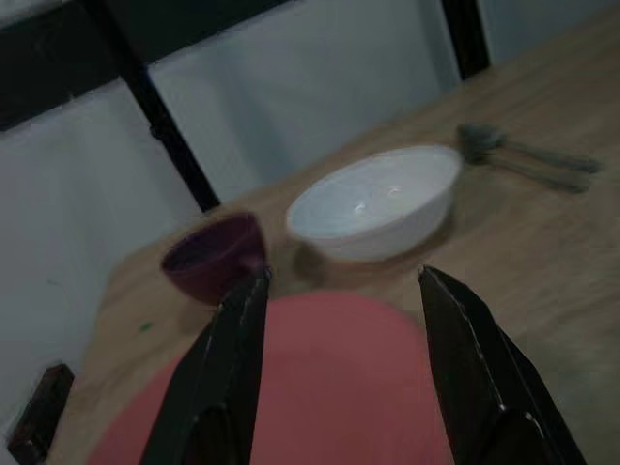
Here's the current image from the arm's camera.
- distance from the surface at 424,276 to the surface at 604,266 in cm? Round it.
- It comes to 18 cm.
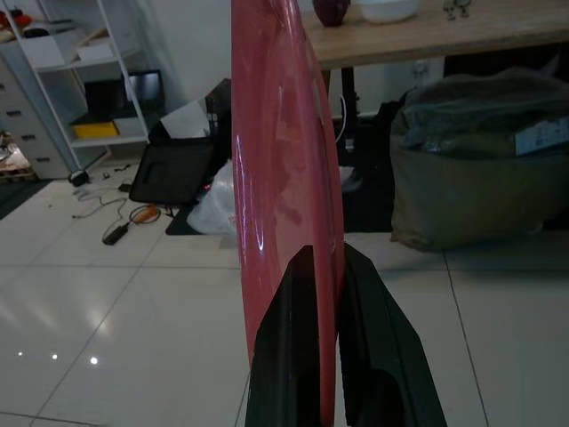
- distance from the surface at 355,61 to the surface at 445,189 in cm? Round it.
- It comes to 48 cm.
